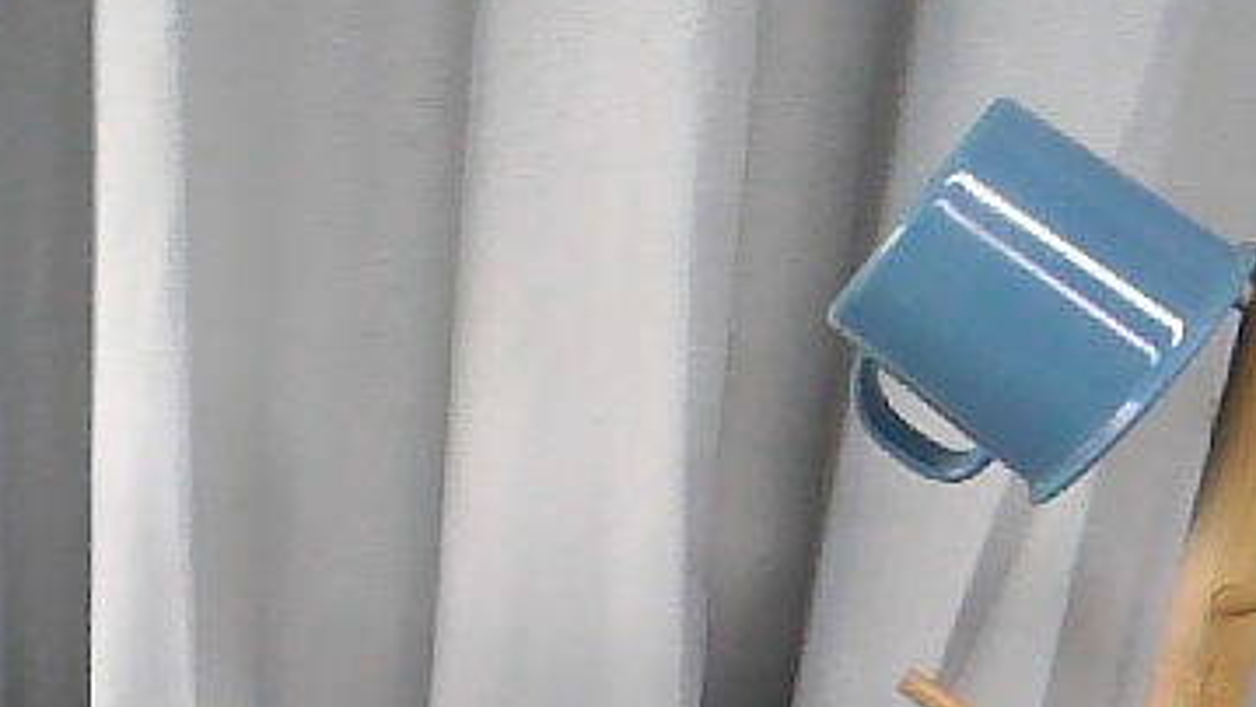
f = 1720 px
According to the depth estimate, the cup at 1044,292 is 37.2 cm from the camera.
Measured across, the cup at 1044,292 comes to 6.5 cm.
